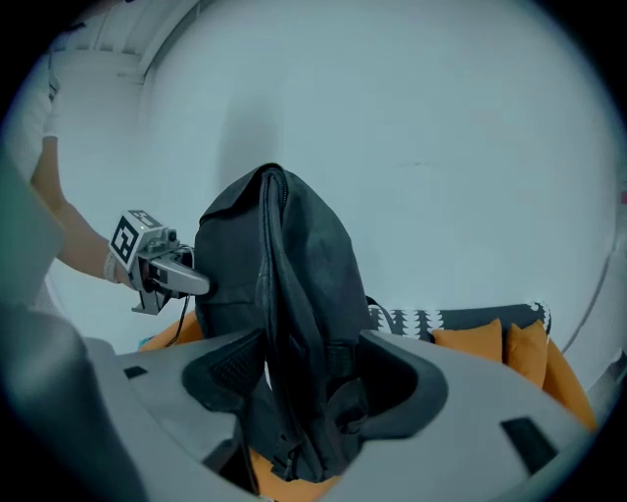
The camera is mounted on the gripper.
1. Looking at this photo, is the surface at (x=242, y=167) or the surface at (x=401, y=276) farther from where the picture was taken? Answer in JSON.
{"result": "surface at (x=242, y=167)"}
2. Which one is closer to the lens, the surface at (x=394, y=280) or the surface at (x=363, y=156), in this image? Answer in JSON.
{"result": "surface at (x=363, y=156)"}
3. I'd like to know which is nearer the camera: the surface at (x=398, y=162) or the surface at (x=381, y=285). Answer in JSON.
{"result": "surface at (x=398, y=162)"}
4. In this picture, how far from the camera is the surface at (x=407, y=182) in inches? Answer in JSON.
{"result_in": 11.0}
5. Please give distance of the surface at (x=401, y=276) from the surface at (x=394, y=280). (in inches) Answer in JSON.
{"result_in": 0.8}
